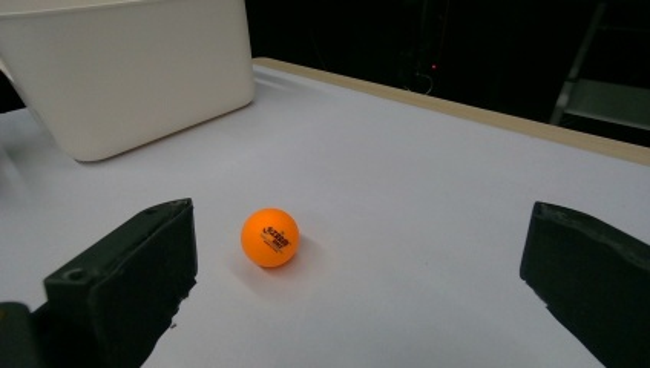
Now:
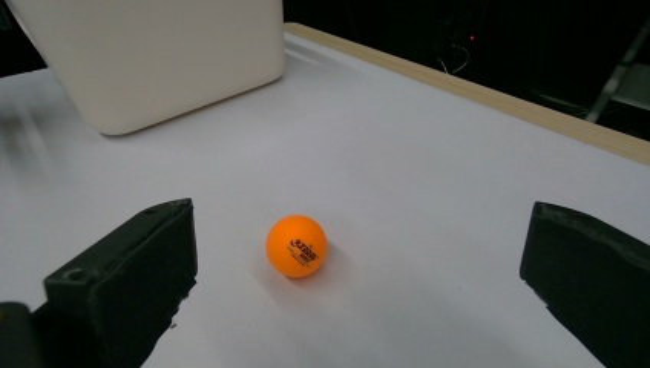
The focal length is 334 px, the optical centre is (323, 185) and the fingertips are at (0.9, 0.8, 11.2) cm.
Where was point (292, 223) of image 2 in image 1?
[264, 213]
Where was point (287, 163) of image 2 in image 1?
[261, 173]
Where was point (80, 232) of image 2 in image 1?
[58, 247]
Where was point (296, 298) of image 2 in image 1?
[272, 286]
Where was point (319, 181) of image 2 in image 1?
[292, 186]
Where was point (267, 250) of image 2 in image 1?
[242, 241]
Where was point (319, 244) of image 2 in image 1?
[291, 232]
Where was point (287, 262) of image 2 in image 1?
[260, 250]
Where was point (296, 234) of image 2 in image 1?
[269, 223]
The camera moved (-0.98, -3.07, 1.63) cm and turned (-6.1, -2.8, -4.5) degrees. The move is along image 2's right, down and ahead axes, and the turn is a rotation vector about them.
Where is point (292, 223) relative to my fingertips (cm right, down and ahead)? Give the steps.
In image 1: (264, 213)
Lens distortion: small
Corrected for the turn = (264, 213) rotated by (6.1, 2.8, 4.5) degrees = (280, 173)
Parallax in y = 173 − 223 = -50 px
Pixels from centre = 173 − 185 = -12 px
Depth = (focal length × move down − pixels from centre × move ahead) / parallax = (334 × (-3.07) − (-12) × 1.63) / (-50) = (-1025.38 − (-19.56)) / (-50) = -1005.82 / (-50) = 20.1 cm
Right of the camera = (x − centre x) × depth / focal length = (292 − 323) × 20.1 / 334 = -1.9 cm
Down from the camera = (y − centre y) × depth / focal length = (223 − 185) × 20.1 / 334 = 2.3 cm
From the fingertips = (right, down, depth) − fingertips = (-1.9, 2.3, 20.1) − (0.9, 0.8, 11.2) = (-2.8, 1.5, 8.9) cm
Between the fingers? no
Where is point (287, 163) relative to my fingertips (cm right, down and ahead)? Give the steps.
In image 1: (261, 173)
Lens distortion: small
Corrected for the turn = (261, 173) rotated by (6.1, 2.8, 4.5) degrees = (280, 133)
Parallax in y = 133 − 163 = -30 px
Pixels from centre = 133 − 185 = -52 px
Depth = (focal length × move down − pixels from centre × move ahead) / parallax = (334 × (-3.07) − (-52) × 1.63) / (-30) = (-1025.38 − (-84.76)) / (-30) = -940.62 / (-30) = 31.4 cm
Right of the camera = (x − centre x) × depth / focal length = (287 − 323) × 31.4 / 334 = -3.4 cm
Down from the camera = (y − centre y) × depth / focal length = (163 − 185) × 31.4 / 334 = -2.1 cm
From the fingertips = (right, down, depth) − fingertips = (-3.4, -2.1, 31.4) − (0.9, 0.8, 11.2) = (-4.3, -2.9, 20.2) cm
Between the fingers? no
